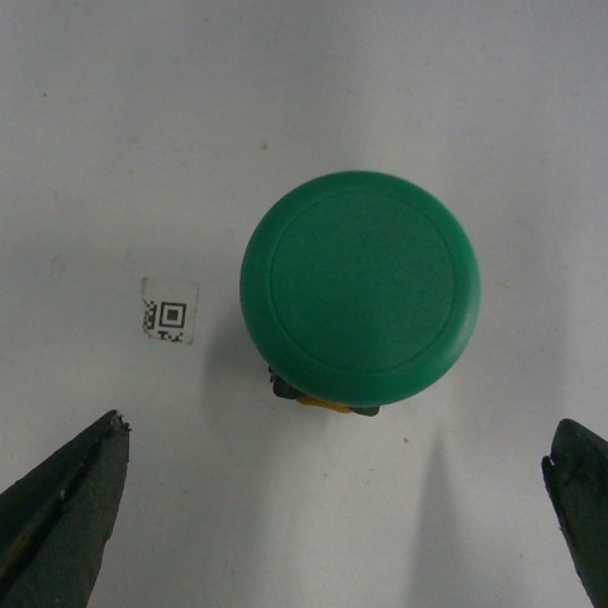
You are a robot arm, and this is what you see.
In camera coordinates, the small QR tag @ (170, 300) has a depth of 16 cm.
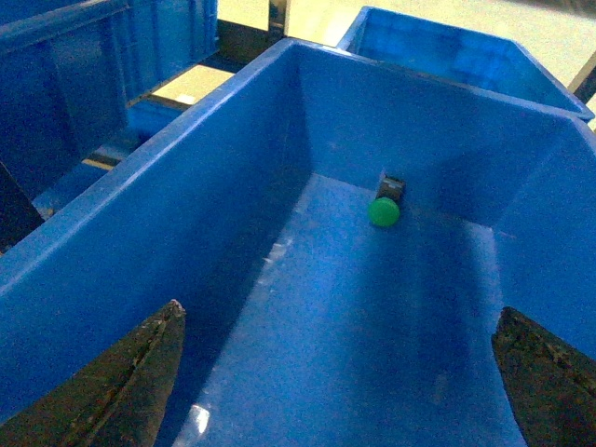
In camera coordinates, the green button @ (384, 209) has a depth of 45 cm.
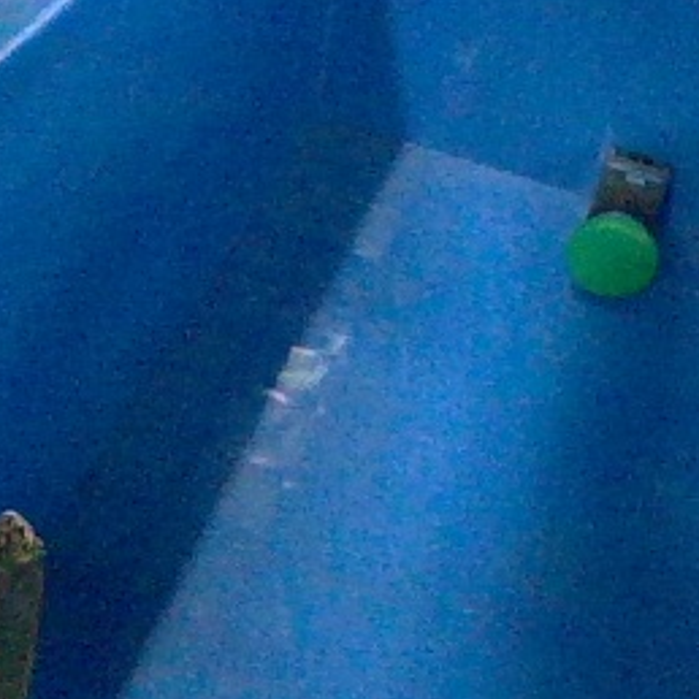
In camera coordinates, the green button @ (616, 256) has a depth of 45 cm.
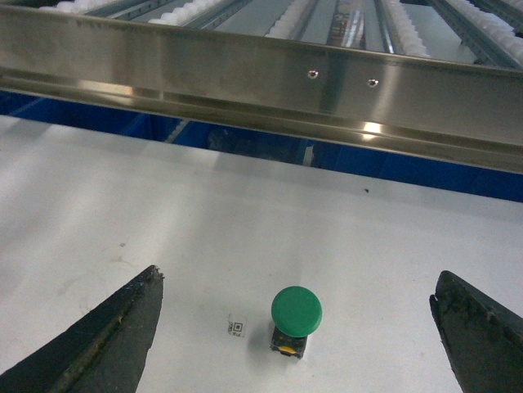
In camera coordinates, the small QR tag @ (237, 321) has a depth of 31 cm.
